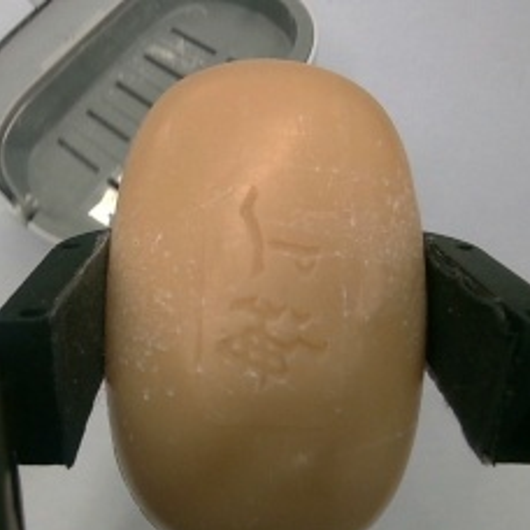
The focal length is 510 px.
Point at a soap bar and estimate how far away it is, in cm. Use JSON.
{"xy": [266, 275], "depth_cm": 7.7}
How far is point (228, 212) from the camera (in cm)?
7.8
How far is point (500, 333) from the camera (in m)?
0.073
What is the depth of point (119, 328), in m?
0.084
